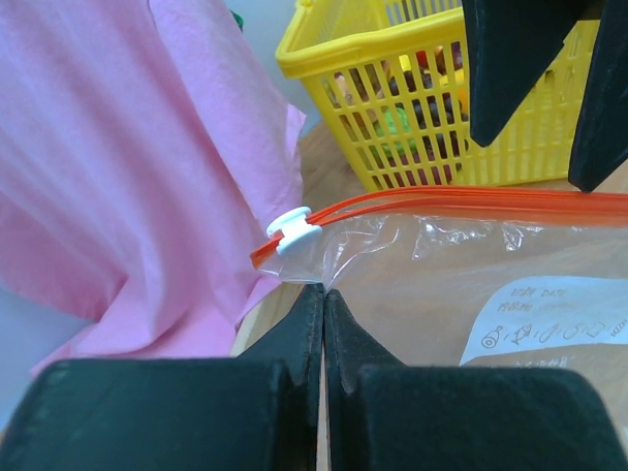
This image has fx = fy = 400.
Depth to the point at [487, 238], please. 15.5 centimetres or so.
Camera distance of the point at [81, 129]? The point at [81, 129] sits about 33.3 centimetres away.
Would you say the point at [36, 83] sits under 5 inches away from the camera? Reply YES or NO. NO
